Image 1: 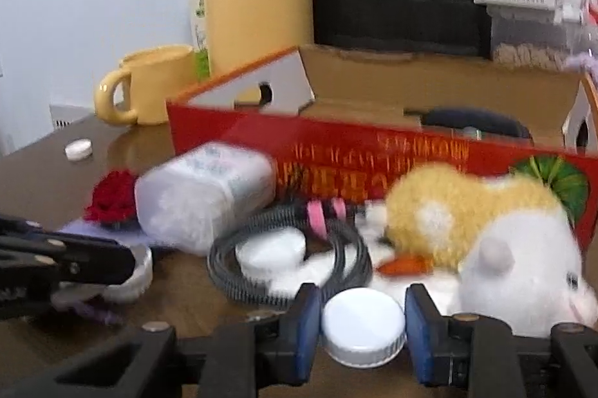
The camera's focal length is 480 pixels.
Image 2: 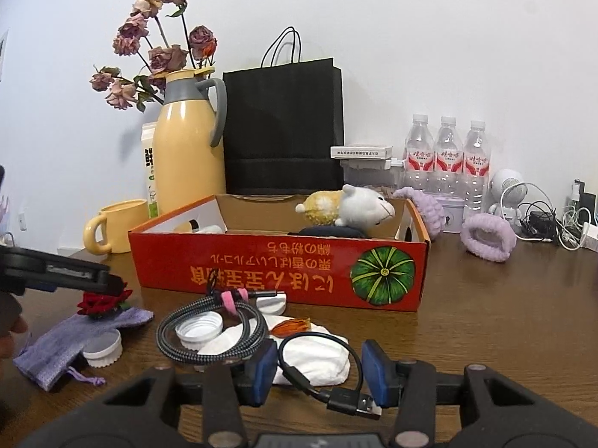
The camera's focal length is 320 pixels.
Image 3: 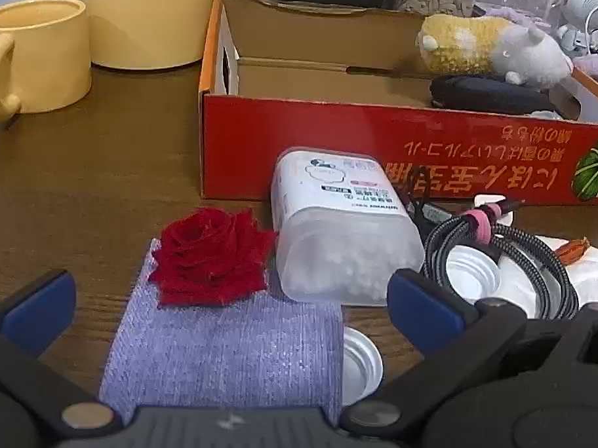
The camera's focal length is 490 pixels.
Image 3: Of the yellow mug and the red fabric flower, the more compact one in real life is the red fabric flower.
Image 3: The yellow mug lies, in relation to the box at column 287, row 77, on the left side of it in the image.
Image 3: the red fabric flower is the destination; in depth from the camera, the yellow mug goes closer
